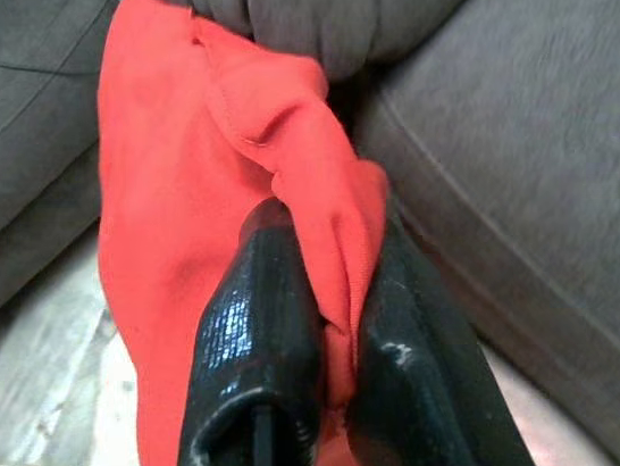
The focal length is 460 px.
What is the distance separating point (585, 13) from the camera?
0.163 metres

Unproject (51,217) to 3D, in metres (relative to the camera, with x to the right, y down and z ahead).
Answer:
(-0.502, -0.030, 0.863)

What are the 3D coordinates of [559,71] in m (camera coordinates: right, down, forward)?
(0.088, -0.057, 0.161)

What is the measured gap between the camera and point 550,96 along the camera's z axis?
0.523 ft

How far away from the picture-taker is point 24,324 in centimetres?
102.4

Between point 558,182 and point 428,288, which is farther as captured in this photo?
point 558,182

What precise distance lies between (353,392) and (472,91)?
0.494 ft

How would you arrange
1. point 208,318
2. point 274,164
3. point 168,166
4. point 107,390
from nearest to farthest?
point 208,318 < point 274,164 < point 168,166 < point 107,390

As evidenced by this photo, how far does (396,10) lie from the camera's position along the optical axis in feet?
0.656

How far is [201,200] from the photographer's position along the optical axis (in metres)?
0.121

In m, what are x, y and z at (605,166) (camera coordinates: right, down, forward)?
(0.092, -0.021, 0.144)

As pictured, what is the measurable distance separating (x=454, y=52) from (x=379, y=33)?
36 millimetres

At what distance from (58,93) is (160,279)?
0.729 meters

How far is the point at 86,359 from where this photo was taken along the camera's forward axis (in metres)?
0.871

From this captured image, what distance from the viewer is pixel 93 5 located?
66.6cm

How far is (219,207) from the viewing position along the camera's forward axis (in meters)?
0.117

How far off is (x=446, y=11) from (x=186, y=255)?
16.8 centimetres

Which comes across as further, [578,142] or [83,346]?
[83,346]

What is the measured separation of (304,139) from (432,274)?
3.1 centimetres

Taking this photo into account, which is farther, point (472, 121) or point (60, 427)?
point (60, 427)

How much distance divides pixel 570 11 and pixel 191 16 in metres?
0.158

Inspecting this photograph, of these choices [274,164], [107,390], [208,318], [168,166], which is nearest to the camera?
[208,318]

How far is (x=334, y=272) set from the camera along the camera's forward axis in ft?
0.205
